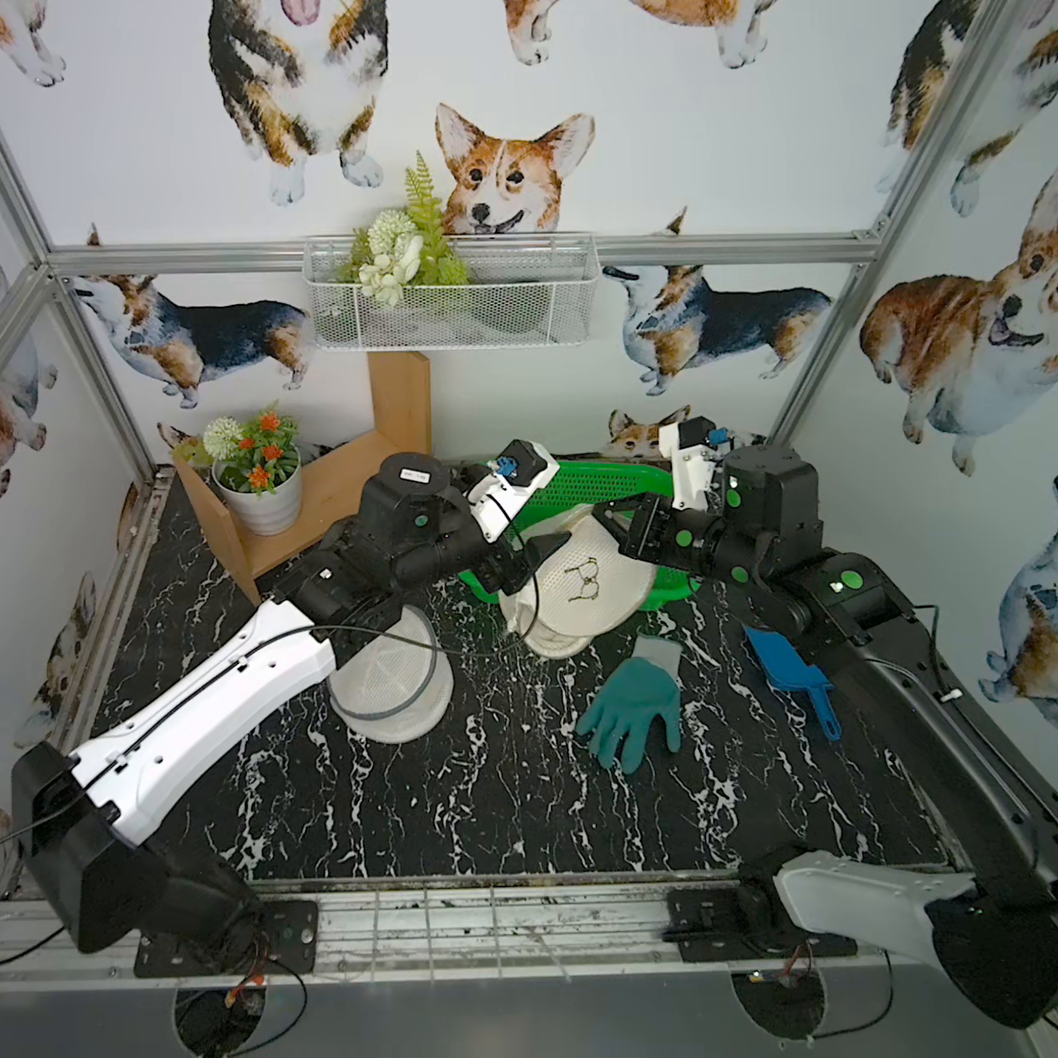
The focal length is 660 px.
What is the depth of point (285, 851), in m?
0.816
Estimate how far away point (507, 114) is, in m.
0.832
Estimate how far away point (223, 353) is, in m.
1.088
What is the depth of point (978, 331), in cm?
81.7
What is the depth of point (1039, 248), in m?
0.734
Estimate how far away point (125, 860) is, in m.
0.406
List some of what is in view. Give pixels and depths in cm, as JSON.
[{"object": "artificial fern and white flowers", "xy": [398, 250], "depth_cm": 80.3}, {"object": "teal rubber glove", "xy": [643, 688], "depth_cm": 95.2}, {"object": "white plant pot", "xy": [274, 511], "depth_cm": 99.1}, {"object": "artificial flower plant in pot", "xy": [256, 463], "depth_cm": 94.2}]
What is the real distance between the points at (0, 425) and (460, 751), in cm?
73.8
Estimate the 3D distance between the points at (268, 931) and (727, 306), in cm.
108.2
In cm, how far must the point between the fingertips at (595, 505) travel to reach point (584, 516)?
2.0
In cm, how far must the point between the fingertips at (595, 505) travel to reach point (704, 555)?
14.6
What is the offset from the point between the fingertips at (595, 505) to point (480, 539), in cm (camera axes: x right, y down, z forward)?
-13.4, 3.3, -12.0
